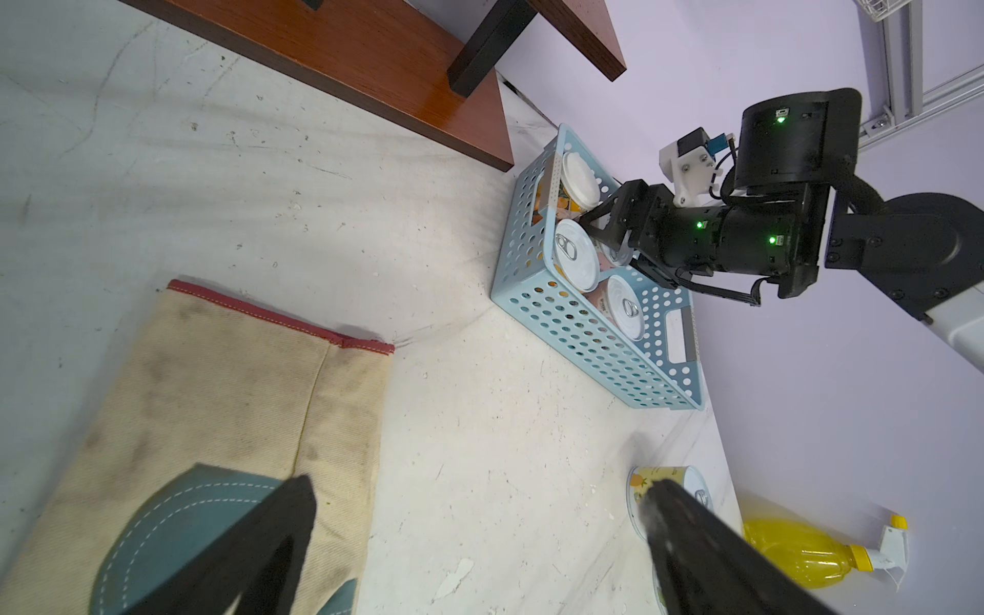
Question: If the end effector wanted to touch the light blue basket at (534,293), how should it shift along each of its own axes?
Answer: 4.6 cm to the right, 4.6 cm down and 22.1 cm forward

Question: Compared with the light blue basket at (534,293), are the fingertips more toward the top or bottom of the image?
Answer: bottom

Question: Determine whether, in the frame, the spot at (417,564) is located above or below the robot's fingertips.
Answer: below

